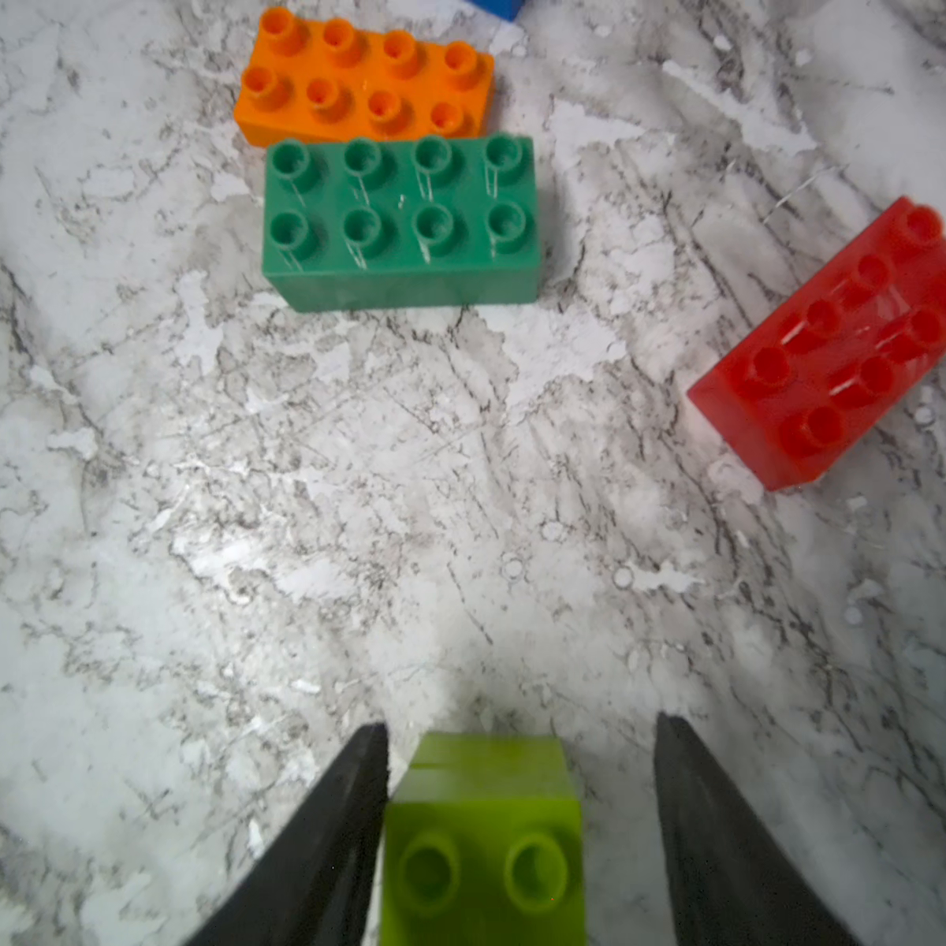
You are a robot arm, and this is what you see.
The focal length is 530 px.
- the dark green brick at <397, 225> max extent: 62 millimetres.
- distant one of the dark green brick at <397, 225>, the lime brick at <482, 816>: The dark green brick.
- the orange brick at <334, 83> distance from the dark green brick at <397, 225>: 44 millimetres.
